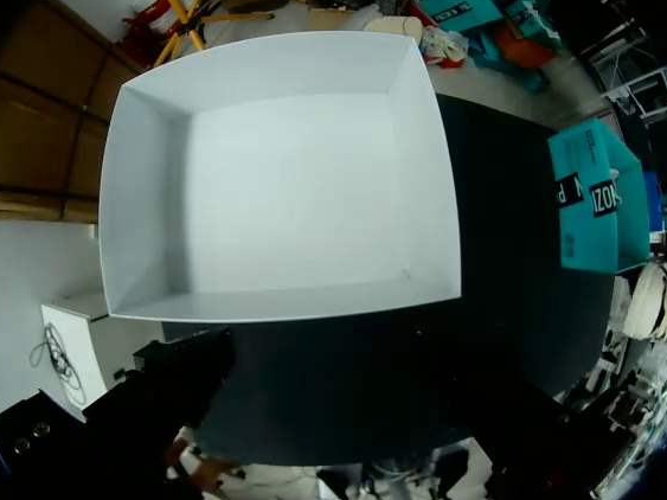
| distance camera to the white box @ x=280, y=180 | 335mm |
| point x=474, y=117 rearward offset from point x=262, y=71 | 96mm |
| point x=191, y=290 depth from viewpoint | 334mm |
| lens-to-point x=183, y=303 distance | 270mm |
